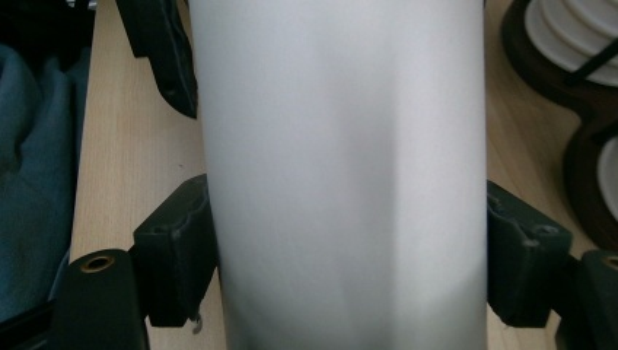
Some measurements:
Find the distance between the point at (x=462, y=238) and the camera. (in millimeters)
65
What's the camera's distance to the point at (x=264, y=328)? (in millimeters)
67
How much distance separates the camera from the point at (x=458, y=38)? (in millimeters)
60
